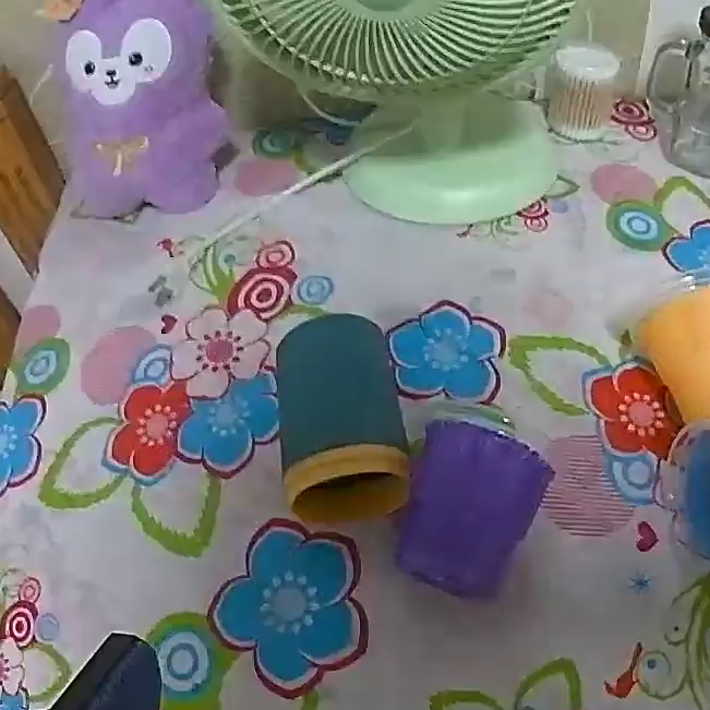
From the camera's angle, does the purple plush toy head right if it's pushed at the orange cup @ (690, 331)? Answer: yes
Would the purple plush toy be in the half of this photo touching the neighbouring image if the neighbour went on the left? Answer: yes
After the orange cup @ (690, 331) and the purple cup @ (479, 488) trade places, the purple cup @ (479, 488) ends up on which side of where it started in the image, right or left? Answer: right
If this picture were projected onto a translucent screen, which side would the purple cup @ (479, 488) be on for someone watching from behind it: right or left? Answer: left
